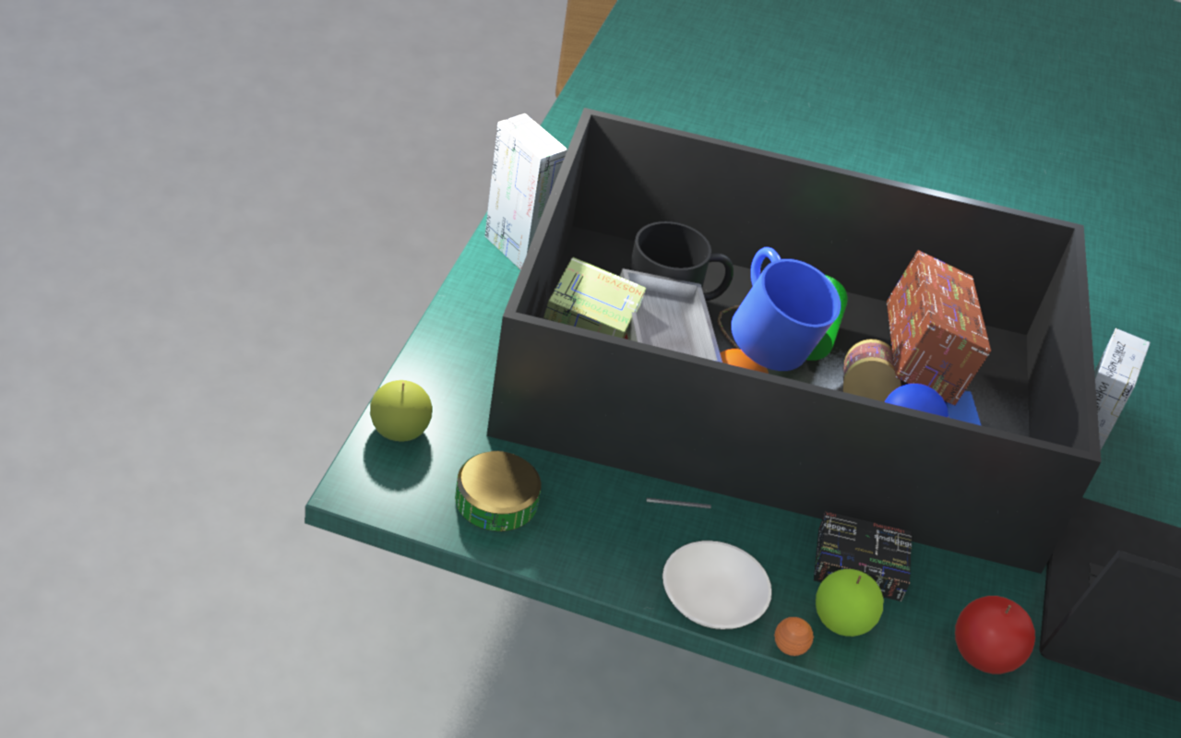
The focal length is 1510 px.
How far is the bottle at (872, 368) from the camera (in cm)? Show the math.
True size ≈ 5.7 cm
Edges: (844, 362), (894, 374)
Size in the image = sqrt((894 - 844)^2 + (374 - 362)^2) = 51 px
Distance from the camera = focal length * true size / size in the image = 1510 * 5.7 / 51 = 168.8 cm
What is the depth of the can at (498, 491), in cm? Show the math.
True size ≈ 8.2 cm
Edges: (457, 484), (538, 498)
Size in the image = sqrt((538 - 457)^2 + (498 - 484)^2) = 82 px
Distance from the camera = focal length * true size / size in the image = 1510 * 8.2 / 82 = 151.0 cm
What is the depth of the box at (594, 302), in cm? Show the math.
True size ≈ 8.7 cm
Edges: (556, 286), (631, 318)
Size in the image = sqrt((631 - 556)^2 + (318 - 286)^2) = 82 px
Distance from the camera = focal length * true size / size in the image = 1510 * 8.7 / 82 = 160.2 cm
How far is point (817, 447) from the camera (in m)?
1.524
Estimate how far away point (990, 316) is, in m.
1.855
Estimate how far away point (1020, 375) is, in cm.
180.3
